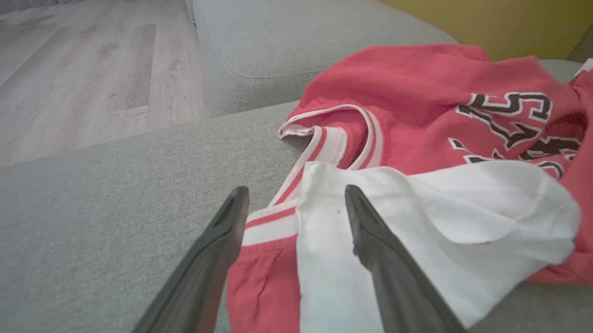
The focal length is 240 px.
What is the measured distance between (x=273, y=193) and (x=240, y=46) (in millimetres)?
390

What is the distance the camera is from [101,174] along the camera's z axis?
0.606ft

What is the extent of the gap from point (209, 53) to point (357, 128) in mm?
497

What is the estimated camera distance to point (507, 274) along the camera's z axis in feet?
0.313

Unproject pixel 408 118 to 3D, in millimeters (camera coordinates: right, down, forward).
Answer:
(80, -34, 173)

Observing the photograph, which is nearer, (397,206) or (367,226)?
(367,226)

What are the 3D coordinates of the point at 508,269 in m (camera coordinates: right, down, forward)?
(0.087, 0.042, 0.095)

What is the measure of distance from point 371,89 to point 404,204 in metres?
0.104

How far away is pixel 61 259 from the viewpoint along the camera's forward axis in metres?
0.135

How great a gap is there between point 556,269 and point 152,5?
2.838m

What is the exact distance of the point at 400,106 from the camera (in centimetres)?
17.3

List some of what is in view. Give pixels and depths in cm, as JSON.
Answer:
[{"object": "grey cushion", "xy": [295, 40], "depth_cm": 45.7}]

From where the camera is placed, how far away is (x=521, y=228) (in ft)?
0.283

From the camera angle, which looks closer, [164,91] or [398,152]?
[398,152]

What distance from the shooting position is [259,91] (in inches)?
16.29

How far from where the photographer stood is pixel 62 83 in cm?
107.8

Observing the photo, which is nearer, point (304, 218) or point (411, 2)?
point (304, 218)

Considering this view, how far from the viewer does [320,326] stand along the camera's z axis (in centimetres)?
9.5
